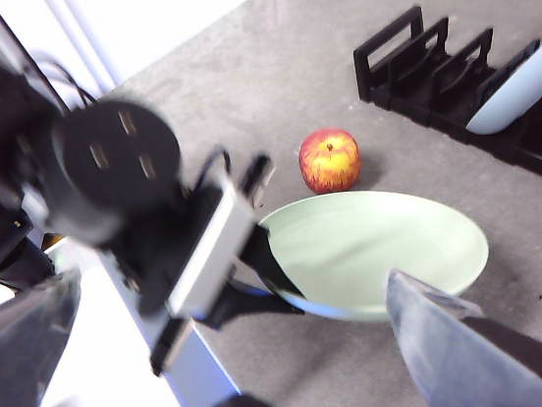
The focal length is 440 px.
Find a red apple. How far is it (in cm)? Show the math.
Location: (329, 158)
Opposite edges: (298, 163), (361, 156)
Size in pixels = √((361 − 298)² + (163 − 156)²) = 63 px
Physical size ≈ 7.0 cm
Distance from the camera = focal length × physical size ÷ size in pixels = 440 × 7.0 ÷ 63 = 48.9 cm
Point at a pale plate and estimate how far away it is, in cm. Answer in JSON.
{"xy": [508, 93], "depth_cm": 39.0}
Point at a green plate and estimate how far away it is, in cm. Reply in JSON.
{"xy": [376, 240], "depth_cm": 38.0}
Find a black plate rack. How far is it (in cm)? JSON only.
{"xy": [414, 59], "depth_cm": 58.6}
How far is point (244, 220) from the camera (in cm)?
24.0
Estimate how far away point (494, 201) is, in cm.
46.0
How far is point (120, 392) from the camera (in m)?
0.465
